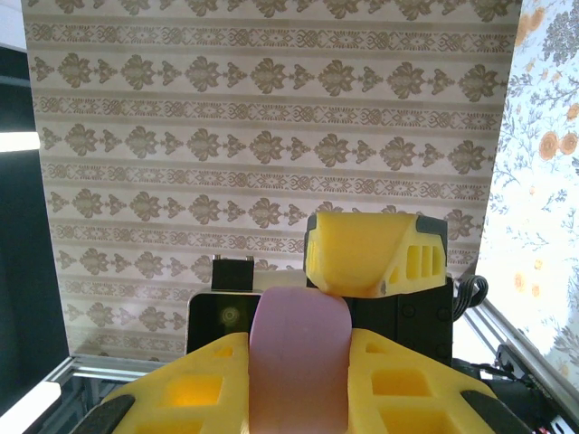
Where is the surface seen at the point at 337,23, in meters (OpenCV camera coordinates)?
(0.088, -0.370, 0.674)

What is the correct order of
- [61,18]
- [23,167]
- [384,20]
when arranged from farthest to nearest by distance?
[23,167] → [61,18] → [384,20]

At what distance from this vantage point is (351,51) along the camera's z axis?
683 mm

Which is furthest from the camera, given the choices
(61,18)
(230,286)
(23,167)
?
(23,167)

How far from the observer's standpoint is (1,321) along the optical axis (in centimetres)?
307.2

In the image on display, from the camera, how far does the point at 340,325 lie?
0.087 metres

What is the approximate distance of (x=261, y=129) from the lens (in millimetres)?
733

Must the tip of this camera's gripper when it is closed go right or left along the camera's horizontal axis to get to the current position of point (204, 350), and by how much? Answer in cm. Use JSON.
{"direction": "left", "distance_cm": 2.1}

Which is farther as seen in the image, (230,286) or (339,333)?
(230,286)

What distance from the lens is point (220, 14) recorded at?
687 mm

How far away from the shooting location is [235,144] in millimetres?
745

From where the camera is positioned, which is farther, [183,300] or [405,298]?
[183,300]

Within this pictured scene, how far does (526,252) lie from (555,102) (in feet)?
0.695

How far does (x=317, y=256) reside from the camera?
105 millimetres

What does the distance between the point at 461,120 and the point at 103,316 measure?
93.7 centimetres

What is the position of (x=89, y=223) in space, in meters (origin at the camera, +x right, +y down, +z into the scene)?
(-0.471, 0.016, 0.813)

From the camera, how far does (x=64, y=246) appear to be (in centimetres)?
83.2

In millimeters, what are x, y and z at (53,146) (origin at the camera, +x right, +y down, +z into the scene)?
(-527, -156, 773)

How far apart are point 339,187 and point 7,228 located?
3.197m

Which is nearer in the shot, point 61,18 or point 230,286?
point 230,286

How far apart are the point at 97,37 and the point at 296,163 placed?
481 millimetres

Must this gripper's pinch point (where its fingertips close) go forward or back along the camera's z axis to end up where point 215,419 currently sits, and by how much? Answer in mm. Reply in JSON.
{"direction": "back", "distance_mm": 35}

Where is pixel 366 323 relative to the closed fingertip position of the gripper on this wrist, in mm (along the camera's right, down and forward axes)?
(34, 15, 74)

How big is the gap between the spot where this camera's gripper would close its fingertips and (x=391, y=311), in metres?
0.088

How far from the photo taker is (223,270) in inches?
7.49

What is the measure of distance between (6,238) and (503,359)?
11.594ft

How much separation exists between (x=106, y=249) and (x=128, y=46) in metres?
0.451
